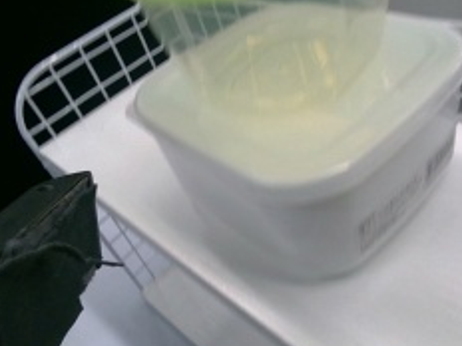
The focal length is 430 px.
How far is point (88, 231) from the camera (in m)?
0.087
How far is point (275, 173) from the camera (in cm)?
13.9
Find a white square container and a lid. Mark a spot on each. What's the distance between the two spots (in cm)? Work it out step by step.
White square container: pixel (309, 179), depth ≈ 13.4 cm
Lid: pixel (305, 152), depth ≈ 14.6 cm
Difference in the image plane ≈ 0.9 cm
Depth difference = 14.6 - 13.4 = 1.2 cm
Straight-line distance = √(difference in the image plane² + depth difference²) = √(0.9² + 1.2²) = 1.5 cm
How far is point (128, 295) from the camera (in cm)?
45.5
